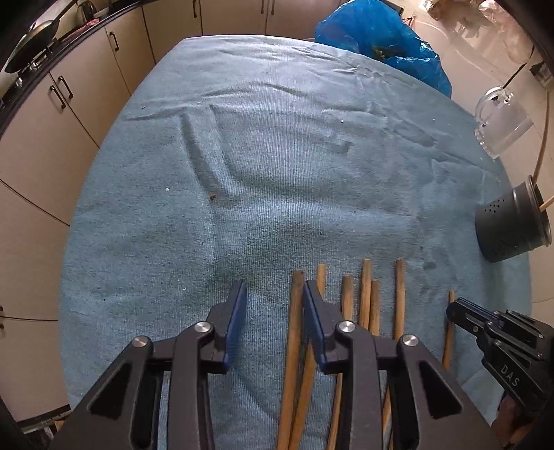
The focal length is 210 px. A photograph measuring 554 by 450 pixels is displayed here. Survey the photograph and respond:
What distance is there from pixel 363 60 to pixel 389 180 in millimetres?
265

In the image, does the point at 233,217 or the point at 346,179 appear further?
the point at 346,179

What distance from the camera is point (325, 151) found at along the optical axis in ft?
0.561

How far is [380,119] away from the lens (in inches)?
7.83

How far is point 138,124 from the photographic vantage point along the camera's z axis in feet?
0.526

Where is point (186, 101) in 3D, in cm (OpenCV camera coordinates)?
(-9.0, -13.3, 17.5)

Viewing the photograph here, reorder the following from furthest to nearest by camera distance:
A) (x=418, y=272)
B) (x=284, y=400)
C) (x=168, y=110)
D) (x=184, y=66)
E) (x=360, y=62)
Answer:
(x=360, y=62)
(x=184, y=66)
(x=168, y=110)
(x=418, y=272)
(x=284, y=400)

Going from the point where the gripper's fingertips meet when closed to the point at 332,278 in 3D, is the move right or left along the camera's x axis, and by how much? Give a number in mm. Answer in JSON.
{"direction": "right", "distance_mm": 39}

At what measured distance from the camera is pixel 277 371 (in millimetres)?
114

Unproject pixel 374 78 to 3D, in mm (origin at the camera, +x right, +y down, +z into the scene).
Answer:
(151, -232, 235)

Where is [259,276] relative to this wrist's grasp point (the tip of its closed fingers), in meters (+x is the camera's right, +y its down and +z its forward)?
(-0.010, -0.007, 0.002)

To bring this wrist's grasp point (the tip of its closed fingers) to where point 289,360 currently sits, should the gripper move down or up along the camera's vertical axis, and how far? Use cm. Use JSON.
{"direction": "down", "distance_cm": 4.6}

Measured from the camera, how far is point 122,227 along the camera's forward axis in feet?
0.425

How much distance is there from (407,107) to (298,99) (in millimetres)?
173

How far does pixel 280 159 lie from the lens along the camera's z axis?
162 millimetres

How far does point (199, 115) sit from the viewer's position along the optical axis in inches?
6.66

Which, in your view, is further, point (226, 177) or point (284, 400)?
point (226, 177)

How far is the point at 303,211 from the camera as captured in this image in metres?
0.150

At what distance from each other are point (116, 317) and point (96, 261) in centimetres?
4.6

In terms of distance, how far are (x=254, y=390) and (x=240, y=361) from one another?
2.3 centimetres

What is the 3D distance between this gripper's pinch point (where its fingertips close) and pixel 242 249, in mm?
31

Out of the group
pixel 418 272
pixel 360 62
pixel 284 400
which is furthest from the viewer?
pixel 360 62

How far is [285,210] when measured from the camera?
14.8 centimetres

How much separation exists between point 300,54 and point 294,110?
0.497 ft

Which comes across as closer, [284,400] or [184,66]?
[284,400]

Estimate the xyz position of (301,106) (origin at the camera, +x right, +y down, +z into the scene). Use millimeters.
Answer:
(26, -126, 187)

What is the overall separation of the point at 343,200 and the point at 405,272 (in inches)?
3.08
